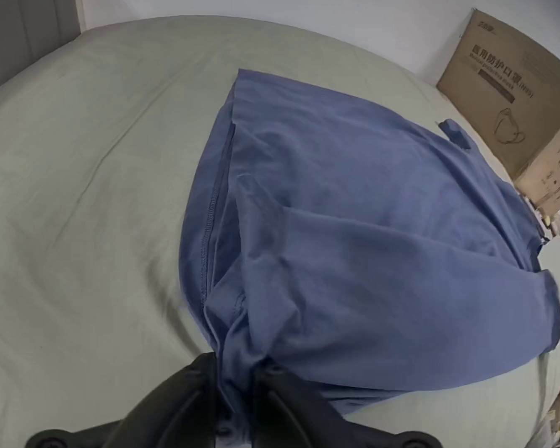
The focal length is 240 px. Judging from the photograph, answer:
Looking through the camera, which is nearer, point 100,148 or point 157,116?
point 100,148

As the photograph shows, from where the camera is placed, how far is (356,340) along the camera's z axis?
0.140m

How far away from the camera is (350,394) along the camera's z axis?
125 mm

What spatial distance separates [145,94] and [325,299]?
0.278 m

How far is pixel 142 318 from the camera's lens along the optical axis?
0.102 metres

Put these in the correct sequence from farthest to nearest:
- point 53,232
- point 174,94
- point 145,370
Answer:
point 174,94 → point 53,232 → point 145,370

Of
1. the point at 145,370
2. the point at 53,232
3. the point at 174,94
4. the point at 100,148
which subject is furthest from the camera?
the point at 174,94

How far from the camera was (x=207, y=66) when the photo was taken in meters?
0.293

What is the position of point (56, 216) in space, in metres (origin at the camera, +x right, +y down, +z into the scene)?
(-0.153, -0.011, 0.116)

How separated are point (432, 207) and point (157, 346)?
30.1 cm

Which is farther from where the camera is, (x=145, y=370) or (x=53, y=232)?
(x=53, y=232)

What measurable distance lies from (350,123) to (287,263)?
0.212 m

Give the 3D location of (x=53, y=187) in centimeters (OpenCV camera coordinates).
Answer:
(-17.2, -3.6, 12.7)

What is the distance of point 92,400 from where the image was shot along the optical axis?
0.067 m

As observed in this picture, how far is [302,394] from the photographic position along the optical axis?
70 mm

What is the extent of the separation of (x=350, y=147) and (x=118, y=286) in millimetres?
259

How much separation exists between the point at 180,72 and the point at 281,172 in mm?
220

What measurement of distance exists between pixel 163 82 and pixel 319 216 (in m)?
0.250

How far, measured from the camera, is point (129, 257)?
11.8 centimetres

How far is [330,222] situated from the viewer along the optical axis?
0.181 metres

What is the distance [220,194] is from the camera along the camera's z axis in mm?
169

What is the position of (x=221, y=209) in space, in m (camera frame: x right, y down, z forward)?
(-0.041, -0.010, 0.166)
